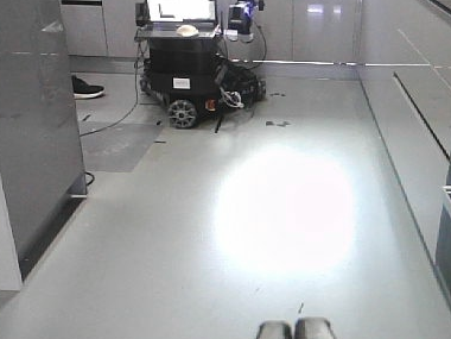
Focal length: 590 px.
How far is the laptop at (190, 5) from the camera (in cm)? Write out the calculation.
True size ≈ 34.3 cm
Endpoints: (146, 5), (215, 5)
Size in pixels = 215 - 146 = 69 px
Distance from the camera = focal length * true size / size in pixels = 590 * 34.3 / 69 = 293.3 cm
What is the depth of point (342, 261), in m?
1.879
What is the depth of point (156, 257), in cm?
187.5
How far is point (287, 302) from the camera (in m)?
1.672
